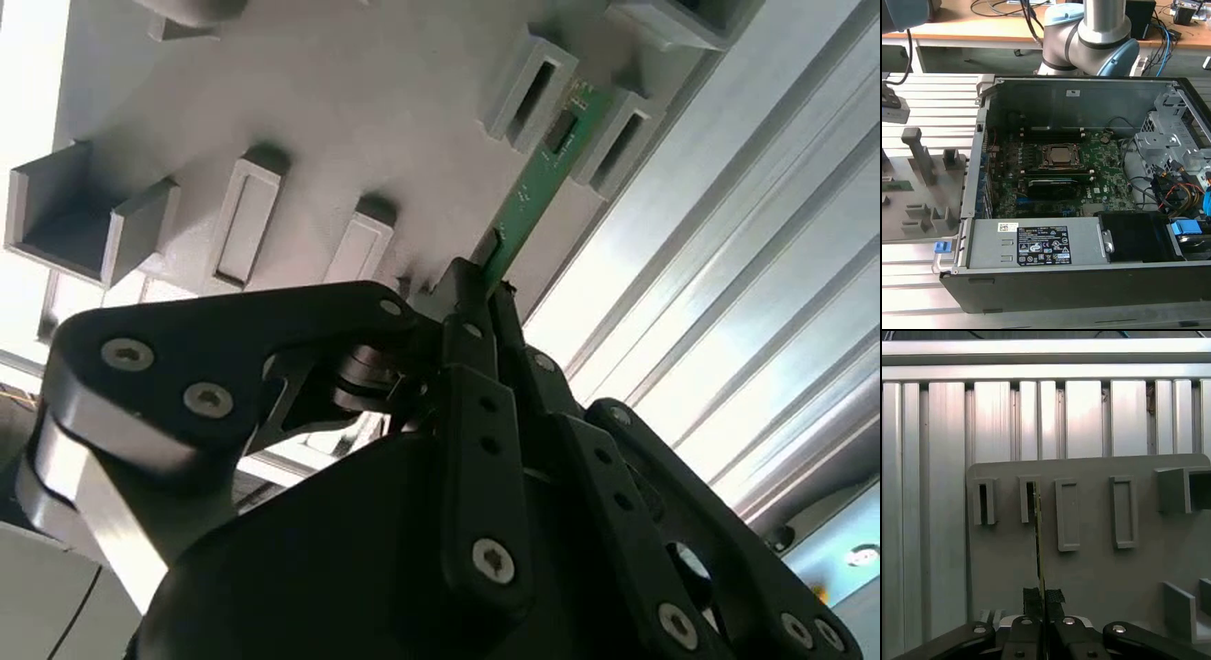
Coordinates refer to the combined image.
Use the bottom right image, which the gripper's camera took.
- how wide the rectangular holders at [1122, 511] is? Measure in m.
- Roughly 0.020 metres.
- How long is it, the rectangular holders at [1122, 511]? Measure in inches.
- I make the rectangular holders at [1122, 511] about 2.3 inches.
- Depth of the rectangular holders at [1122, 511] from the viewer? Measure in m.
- 0.229 metres or so.
